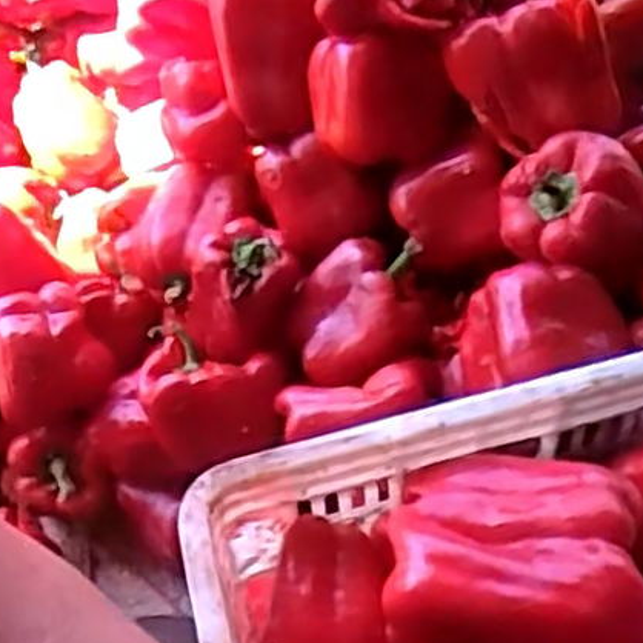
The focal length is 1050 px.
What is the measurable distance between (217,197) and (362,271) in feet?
0.440

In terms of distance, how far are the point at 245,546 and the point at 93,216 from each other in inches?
15.87

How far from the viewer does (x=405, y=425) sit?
0.591m

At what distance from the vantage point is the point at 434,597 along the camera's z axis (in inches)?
20.68

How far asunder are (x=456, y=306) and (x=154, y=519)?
1.017 feet

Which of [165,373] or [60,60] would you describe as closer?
[165,373]

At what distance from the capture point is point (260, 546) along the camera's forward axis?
0.636 meters

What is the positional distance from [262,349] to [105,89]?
1.050 feet

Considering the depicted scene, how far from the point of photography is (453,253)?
0.709 metres

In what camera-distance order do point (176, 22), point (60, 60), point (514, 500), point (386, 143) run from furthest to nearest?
point (60, 60)
point (176, 22)
point (386, 143)
point (514, 500)

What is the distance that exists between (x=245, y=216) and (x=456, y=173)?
0.160 m

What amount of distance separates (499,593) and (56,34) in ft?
2.137

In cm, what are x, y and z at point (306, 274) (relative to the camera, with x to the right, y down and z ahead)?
(-1.1, -3.4, 75.5)

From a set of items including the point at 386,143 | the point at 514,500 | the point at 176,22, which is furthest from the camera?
the point at 176,22

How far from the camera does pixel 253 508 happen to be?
596mm

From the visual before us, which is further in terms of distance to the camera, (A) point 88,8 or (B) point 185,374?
(A) point 88,8

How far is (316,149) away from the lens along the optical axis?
0.740 metres

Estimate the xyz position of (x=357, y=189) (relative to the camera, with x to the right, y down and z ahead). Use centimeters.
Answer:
(2.5, -9.2, 73.3)

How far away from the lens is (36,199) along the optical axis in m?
0.919

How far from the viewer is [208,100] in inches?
32.58

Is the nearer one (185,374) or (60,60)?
(185,374)

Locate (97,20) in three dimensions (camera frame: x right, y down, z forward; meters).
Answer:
(-0.197, -0.265, 0.910)

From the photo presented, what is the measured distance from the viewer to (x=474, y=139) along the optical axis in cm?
70.1
